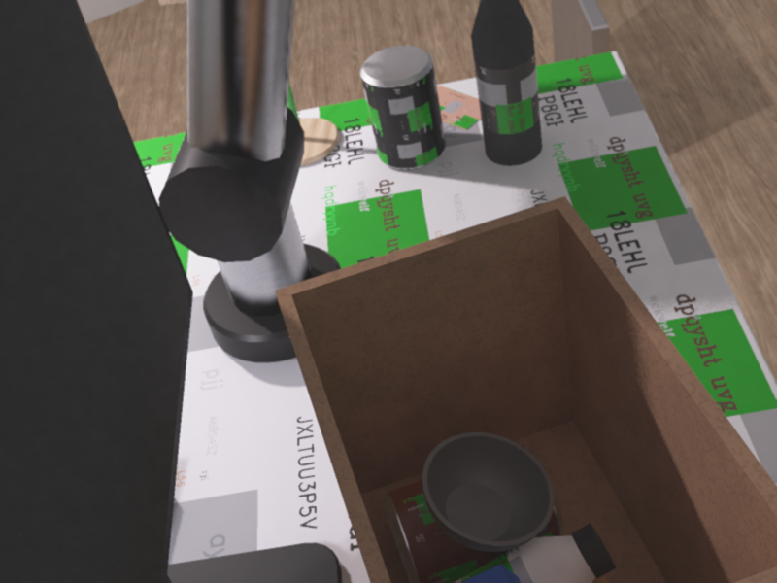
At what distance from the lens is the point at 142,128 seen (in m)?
2.58

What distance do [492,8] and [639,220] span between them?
0.24m

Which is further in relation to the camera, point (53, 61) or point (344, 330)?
point (344, 330)

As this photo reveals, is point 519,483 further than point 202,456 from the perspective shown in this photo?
No

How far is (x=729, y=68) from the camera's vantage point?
2356mm

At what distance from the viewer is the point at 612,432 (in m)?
0.73

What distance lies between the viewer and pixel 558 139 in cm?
110.9

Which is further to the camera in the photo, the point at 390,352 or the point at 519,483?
the point at 390,352

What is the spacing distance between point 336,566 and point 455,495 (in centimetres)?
13.9

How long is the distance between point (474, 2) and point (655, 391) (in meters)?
2.30

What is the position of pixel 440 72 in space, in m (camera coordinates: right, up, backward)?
(0.125, 0.528, -2.542)

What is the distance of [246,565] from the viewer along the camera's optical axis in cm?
77.7

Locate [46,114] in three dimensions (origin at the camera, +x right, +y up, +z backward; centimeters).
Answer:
(-18.0, 9.3, -55.3)

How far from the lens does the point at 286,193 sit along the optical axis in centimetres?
84.1

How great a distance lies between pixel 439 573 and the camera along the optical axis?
0.70m

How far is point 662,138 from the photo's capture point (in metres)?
2.21

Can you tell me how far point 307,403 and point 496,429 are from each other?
17.4cm

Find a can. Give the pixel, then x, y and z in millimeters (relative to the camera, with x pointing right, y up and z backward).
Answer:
(404, 107), at (16, 184, -1055)
